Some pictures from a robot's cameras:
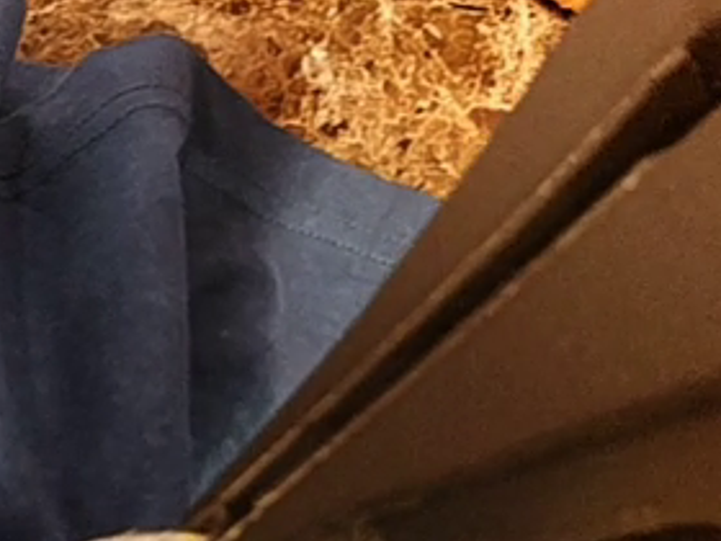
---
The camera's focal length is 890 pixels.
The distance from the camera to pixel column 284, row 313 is 19.0 cm.
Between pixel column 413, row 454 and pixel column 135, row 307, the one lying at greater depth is pixel column 135, row 307.
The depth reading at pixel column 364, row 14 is 25.7 cm.
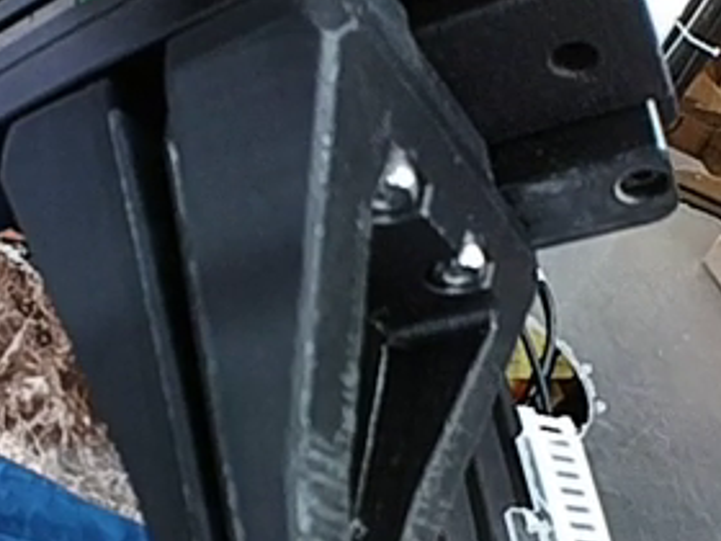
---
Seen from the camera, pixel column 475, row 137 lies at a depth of 11.6 cm.
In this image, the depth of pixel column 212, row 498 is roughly 8.5 cm.
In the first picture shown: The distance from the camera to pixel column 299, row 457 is 7.9 cm.
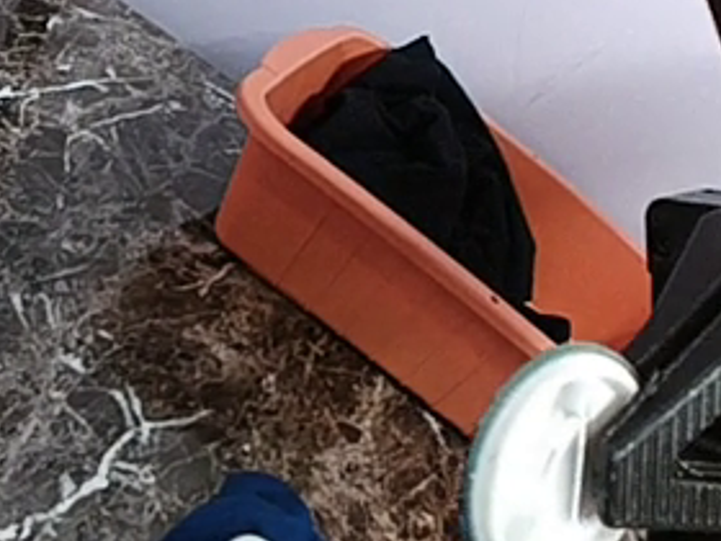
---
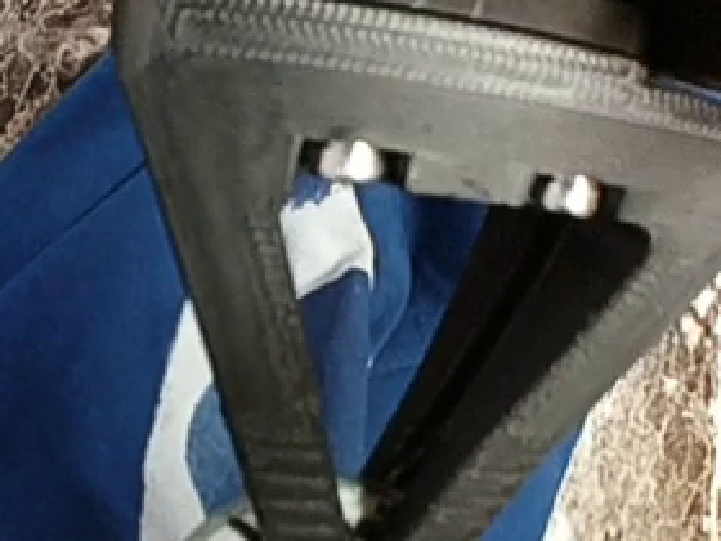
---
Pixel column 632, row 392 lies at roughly 26.5 cm from the camera.
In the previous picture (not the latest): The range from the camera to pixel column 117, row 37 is 70.3 cm.
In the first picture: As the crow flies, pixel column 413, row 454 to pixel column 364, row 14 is 21.5 cm.
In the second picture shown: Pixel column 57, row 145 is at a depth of 9.6 cm.
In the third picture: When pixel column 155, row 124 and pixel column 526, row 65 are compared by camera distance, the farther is pixel column 526, row 65.
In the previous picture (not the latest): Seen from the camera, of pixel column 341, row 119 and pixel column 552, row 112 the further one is pixel column 552, row 112.
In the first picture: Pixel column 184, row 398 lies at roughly 15.1 cm from the camera.
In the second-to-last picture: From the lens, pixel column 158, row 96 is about 66.7 cm away.
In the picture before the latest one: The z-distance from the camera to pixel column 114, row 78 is 65.0 cm.
